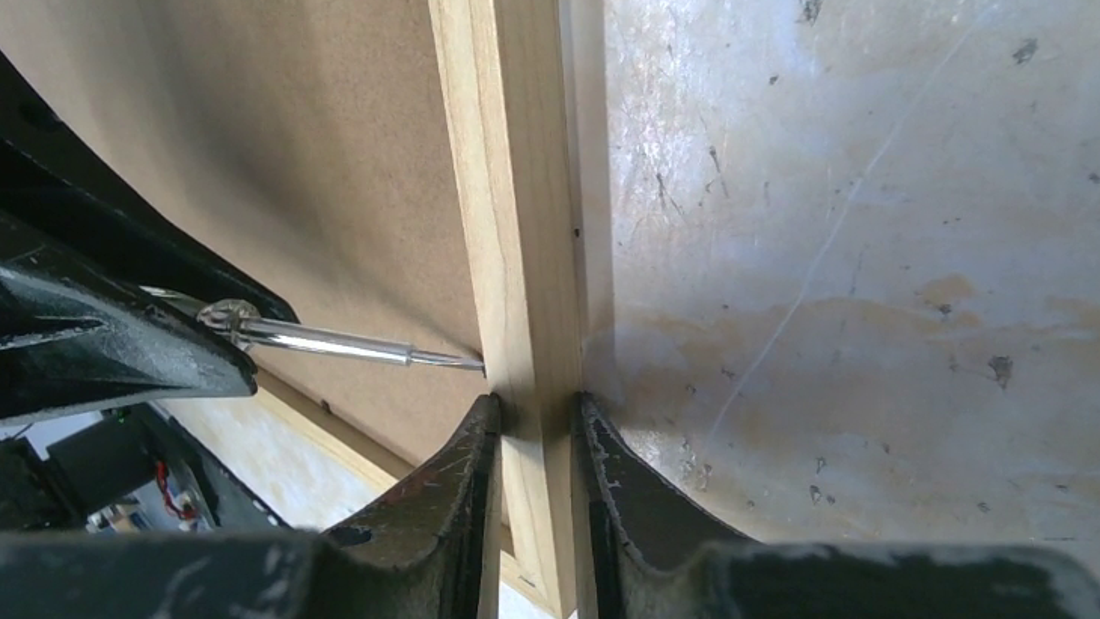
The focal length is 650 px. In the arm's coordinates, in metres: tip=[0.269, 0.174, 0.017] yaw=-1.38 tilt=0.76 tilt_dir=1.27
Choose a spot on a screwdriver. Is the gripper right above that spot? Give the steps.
Screwdriver: at (342, 345)
Where the gripper would land: (559, 393)
Error right in the picture: about -0.053 m
Error up in the picture: about 0.002 m
Picture right, in the arm's axes = (cos(yaw), sin(yaw)) = (cos(-1.38), sin(-1.38)) = (0.190, -0.982)
Picture up, in the arm's axes = (-sin(yaw), cos(yaw)) = (0.982, 0.190)
Move = error right * picture right + error up * picture up = -0.053 * (0.190, -0.982) + 0.002 * (0.982, 0.190) = (-0.008, 0.052) m
Goal = tip + move = (0.269, 0.174) + (-0.008, 0.052) = (0.261, 0.226) m
Distance to move = sqrt((-0.008)^2 + 0.052^2) = 0.053 m
Lined up (within 0.02 m)? 0.053 >= 0.02, so no
